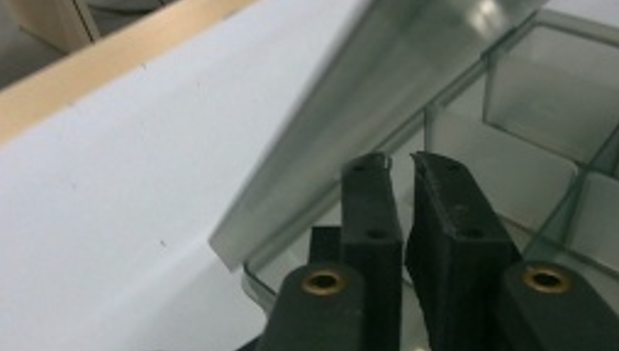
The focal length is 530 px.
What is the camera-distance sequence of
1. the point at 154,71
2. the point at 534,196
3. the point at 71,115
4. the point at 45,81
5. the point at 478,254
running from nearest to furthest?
the point at 478,254
the point at 534,196
the point at 71,115
the point at 154,71
the point at 45,81

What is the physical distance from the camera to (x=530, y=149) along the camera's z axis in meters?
0.179

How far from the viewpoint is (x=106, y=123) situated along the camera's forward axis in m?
0.299

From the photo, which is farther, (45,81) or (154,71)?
(45,81)

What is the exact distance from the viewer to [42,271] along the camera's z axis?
0.228 metres

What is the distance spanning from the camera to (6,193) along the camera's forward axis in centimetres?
26.8

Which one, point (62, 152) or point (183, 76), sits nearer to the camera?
point (62, 152)

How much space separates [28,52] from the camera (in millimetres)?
1883

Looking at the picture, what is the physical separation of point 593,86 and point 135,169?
211 mm

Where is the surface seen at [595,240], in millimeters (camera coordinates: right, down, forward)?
(102, 23, 179)

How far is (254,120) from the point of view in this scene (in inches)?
11.18

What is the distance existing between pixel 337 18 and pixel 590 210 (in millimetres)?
229

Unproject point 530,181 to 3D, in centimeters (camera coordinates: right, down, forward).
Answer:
(8.1, 0.2, 18.6)

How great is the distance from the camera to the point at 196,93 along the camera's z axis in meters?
0.309

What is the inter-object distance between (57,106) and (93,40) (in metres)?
1.403

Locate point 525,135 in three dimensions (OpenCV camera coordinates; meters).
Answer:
(0.097, -0.018, 0.229)

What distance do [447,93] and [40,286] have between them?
0.599 ft

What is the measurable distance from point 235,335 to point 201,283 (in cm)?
2.9

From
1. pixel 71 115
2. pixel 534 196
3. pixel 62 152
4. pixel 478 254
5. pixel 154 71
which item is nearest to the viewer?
pixel 478 254

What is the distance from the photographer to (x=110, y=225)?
242mm

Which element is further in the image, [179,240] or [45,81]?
[45,81]

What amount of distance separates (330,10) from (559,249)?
0.236 m

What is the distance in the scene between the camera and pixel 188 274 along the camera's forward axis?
216mm
